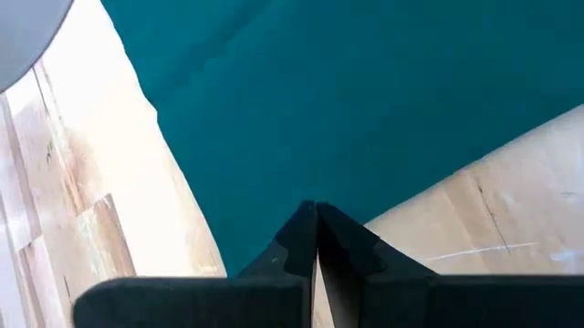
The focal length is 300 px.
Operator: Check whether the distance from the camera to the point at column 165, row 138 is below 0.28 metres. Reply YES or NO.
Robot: YES.
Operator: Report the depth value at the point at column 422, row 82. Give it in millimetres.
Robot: 117 millimetres.
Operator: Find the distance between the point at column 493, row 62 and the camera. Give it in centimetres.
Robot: 10.7 centimetres.
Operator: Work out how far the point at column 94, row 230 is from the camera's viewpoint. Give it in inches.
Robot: 7.9 inches.
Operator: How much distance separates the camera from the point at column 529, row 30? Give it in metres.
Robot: 0.103 metres.
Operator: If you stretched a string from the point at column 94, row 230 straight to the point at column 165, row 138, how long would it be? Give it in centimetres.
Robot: 9.0 centimetres.
